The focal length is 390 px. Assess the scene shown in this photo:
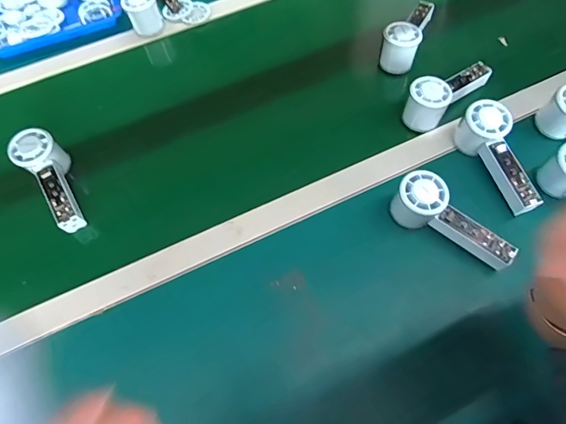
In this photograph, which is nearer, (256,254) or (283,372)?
(283,372)

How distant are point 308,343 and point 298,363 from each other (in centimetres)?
2.6

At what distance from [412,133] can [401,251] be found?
0.666ft

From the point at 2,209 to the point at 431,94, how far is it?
3.261 feet

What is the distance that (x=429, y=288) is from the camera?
473mm

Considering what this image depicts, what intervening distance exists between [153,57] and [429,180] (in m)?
0.584

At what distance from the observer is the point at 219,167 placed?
61.0cm

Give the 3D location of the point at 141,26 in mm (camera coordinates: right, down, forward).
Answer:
(-251, -329, 685)

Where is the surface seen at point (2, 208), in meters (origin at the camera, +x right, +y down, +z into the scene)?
(-0.678, -0.008, 0.956)

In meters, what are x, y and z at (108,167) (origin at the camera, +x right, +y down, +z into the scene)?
(-0.265, -0.067, 0.594)

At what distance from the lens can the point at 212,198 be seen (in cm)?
60.7

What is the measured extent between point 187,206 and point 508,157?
0.458 meters

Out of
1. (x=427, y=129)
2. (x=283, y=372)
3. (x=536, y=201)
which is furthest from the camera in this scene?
(x=427, y=129)

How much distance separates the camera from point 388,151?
0.542 metres

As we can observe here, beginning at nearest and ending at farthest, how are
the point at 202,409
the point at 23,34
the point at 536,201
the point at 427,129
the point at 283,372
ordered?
1. the point at 202,409
2. the point at 283,372
3. the point at 536,201
4. the point at 427,129
5. the point at 23,34

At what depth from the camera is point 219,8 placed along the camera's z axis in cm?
72.7

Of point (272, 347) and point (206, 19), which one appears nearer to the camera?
point (272, 347)

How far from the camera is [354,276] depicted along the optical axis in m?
0.485

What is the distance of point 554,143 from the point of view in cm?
55.5

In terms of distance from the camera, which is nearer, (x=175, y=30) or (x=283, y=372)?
(x=283, y=372)

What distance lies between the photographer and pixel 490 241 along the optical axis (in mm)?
458

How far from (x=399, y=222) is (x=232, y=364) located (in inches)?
10.46

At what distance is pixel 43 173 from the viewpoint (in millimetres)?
532
